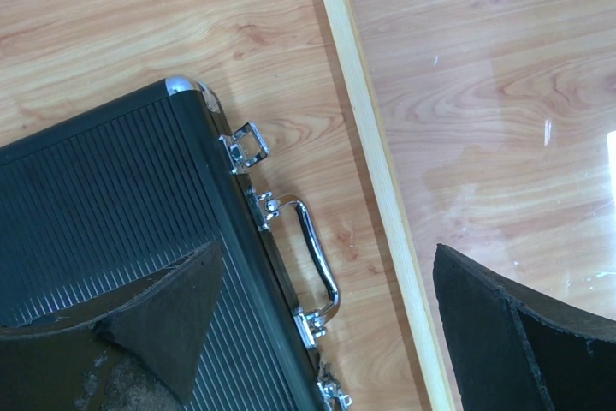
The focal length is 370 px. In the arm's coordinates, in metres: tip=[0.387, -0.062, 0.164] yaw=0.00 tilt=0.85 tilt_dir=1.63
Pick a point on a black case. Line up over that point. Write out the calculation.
Black case: pixel (100, 197)
Going straight down, the gripper lands at: (338, 222)
Gap right in the image ≈ -0.152 m
Gap up in the image ≈ 0.019 m
Image right, in the arm's axes = (cos(yaw), sin(yaw)) = (cos(0.00), sin(0.00)) = (1.000, 0.000)
Image up, in the arm's axes = (-sin(yaw), cos(yaw)) = (0.000, 1.000)
Move = gap right × image right + gap up × image up = -0.152 × (1.000, 0.000) + 0.019 × (0.000, 1.000) = (-0.152, 0.019) m
Goal = tip + move = (0.387, -0.062) + (-0.152, 0.019) = (0.235, -0.043) m
Length of the move = √((-0.152)² + 0.019²) = 0.153 m
Lined up to begin with (within 0.02 m)? 0.153 ≥ 0.02, so no
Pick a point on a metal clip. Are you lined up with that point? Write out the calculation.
Metal clip: pixel (244, 160)
Going straight down, the gripper lands at: (338, 222)
Gap right in the image ≈ -0.065 m
Gap up in the image ≈ 0.045 m
Image right, in the arm's axes = (cos(yaw), sin(yaw)) = (cos(0.00), sin(0.00)) = (1.000, 0.000)
Image up, in the arm's axes = (-sin(yaw), cos(yaw)) = (0.000, 1.000)
Move = gap right × image right + gap up × image up = -0.065 × (1.000, 0.000) + 0.045 × (0.000, 1.000) = (-0.065, 0.045) m
Goal = tip + move = (0.387, -0.062) + (-0.065, 0.045) = (0.322, -0.017) m
Length of the move = √((-0.065)² + 0.045²) = 0.079 m
Lined up (within 0.02 m)? 0.079 ≥ 0.02, so no
